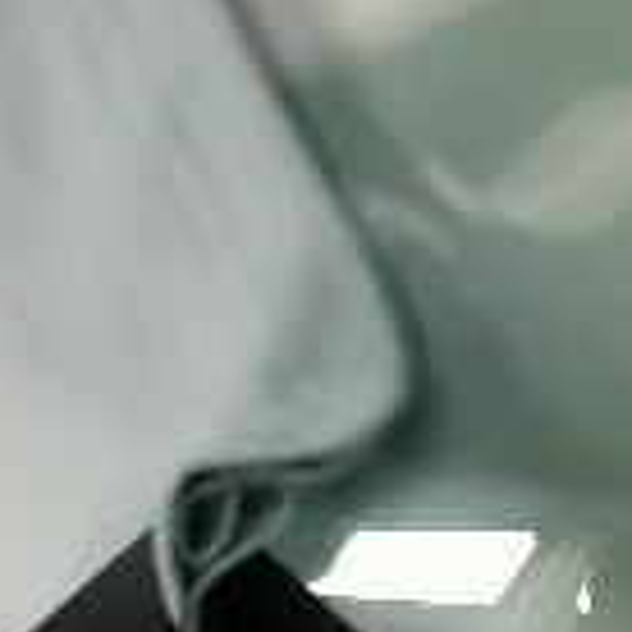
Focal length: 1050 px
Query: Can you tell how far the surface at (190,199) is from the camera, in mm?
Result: Approx. 157mm.
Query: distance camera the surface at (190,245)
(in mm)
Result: Approx. 162mm.
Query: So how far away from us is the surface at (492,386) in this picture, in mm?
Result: Approx. 143mm.
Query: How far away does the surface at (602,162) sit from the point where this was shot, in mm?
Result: Approx. 119mm.
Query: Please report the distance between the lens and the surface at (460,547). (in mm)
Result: Approx. 161mm.
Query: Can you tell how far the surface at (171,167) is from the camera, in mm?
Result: Approx. 156mm.
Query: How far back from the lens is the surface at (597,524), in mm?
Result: Approx. 145mm.
